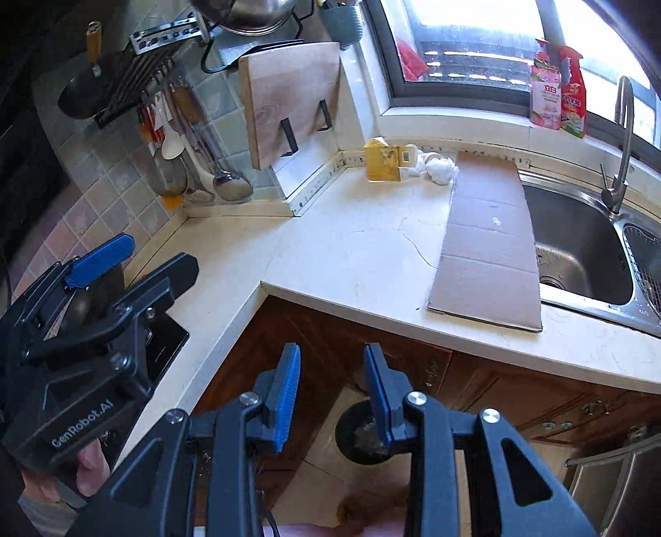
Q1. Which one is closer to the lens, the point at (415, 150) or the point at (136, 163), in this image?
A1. The point at (415, 150)

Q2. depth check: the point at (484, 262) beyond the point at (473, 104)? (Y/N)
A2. N

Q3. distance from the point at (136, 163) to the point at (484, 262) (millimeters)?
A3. 969 millimetres

